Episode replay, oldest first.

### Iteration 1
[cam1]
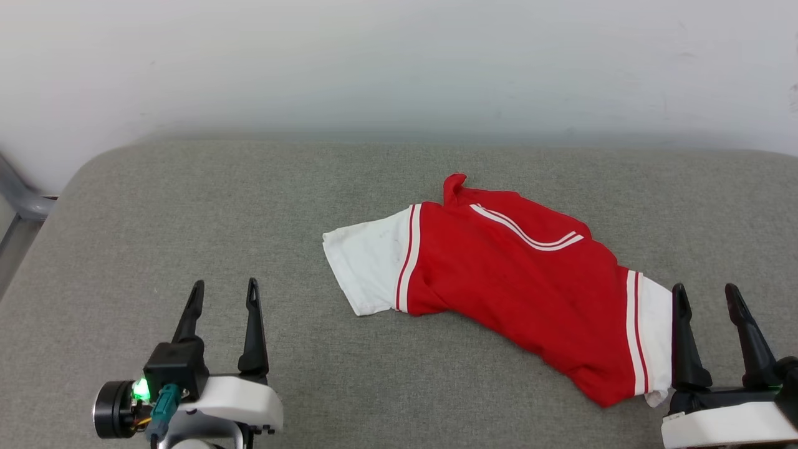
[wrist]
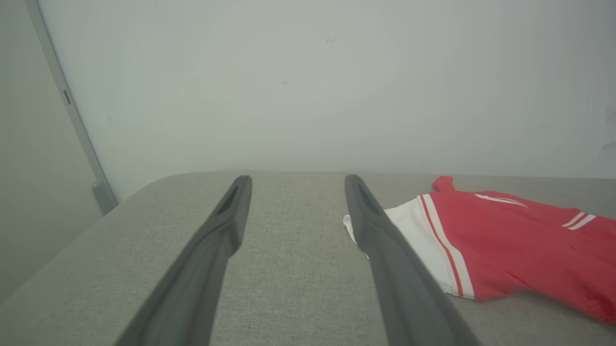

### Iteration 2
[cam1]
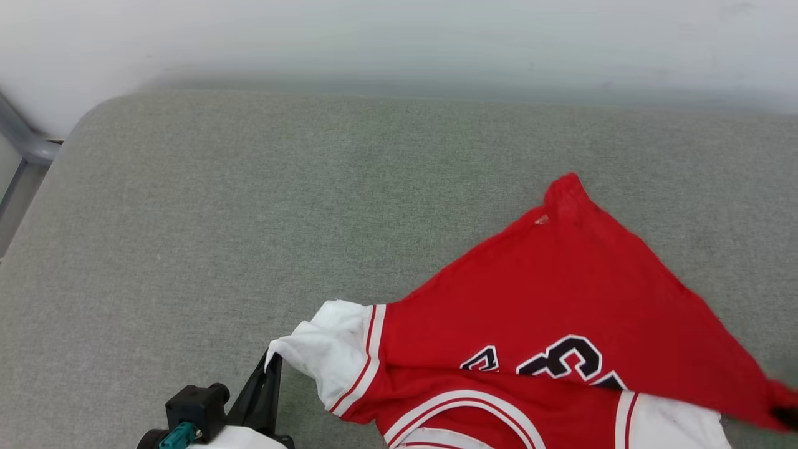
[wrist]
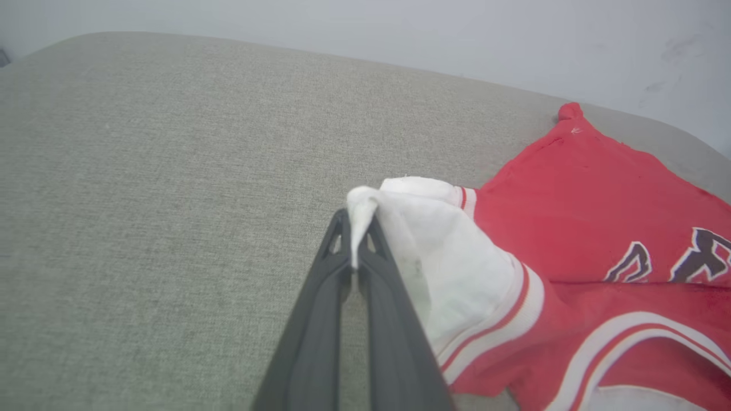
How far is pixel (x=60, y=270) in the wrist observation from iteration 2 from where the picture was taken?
14.0cm
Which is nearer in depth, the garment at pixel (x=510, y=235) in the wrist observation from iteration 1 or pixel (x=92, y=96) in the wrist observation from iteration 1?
The garment at pixel (x=510, y=235) in the wrist observation from iteration 1
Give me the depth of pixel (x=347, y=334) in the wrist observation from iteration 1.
20.1cm
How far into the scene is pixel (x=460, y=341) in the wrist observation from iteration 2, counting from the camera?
12.4cm
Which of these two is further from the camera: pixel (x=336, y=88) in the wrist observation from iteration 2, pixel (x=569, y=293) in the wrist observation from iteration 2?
Pixel (x=336, y=88) in the wrist observation from iteration 2
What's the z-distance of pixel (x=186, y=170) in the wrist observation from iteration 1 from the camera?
70.1cm
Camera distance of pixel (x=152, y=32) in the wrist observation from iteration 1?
53.9cm
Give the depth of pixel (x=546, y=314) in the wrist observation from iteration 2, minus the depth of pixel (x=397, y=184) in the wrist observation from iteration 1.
-30.9cm
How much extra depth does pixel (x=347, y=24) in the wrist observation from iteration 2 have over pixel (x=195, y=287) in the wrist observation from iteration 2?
38.1cm
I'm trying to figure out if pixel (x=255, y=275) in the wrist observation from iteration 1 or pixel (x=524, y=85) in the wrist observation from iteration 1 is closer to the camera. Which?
Pixel (x=255, y=275) in the wrist observation from iteration 1
